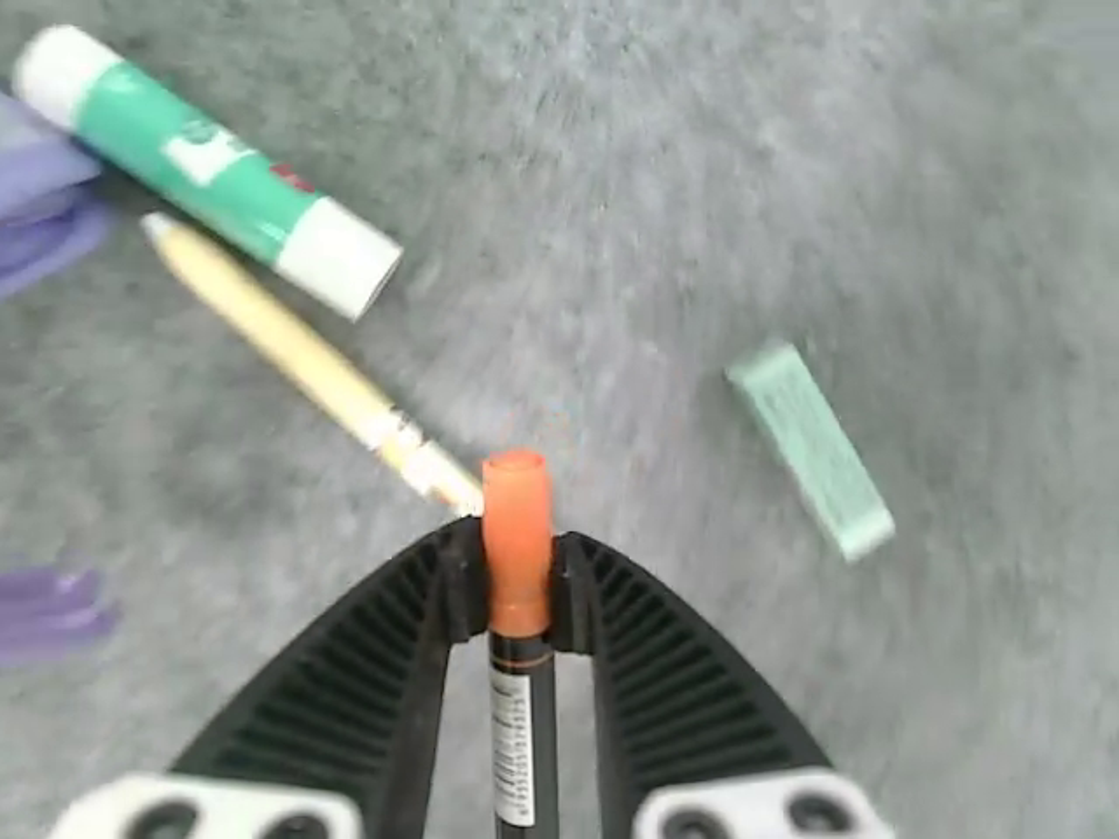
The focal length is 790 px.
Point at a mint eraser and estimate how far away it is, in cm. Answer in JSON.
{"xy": [808, 448], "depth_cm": 21.6}
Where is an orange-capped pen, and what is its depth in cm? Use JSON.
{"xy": [516, 514], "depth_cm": 12.1}
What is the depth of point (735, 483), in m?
0.219
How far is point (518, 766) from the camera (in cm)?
13.2
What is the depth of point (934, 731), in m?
0.241
